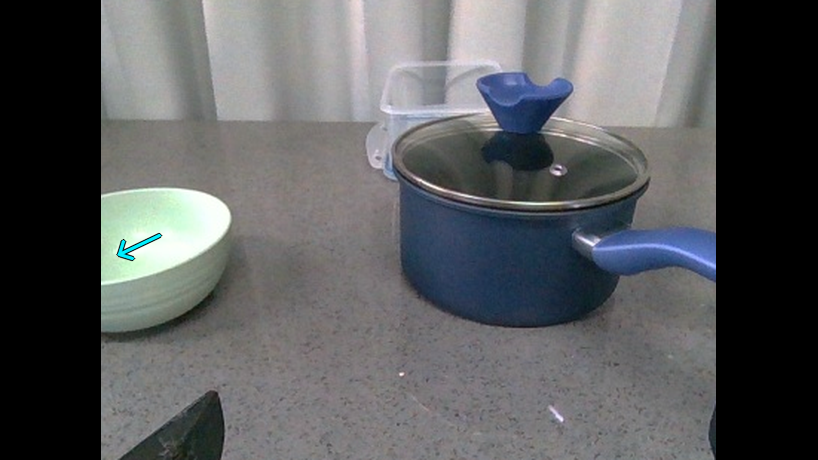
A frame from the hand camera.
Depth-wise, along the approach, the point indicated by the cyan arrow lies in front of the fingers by 309 millimetres.
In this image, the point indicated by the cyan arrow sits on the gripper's left.
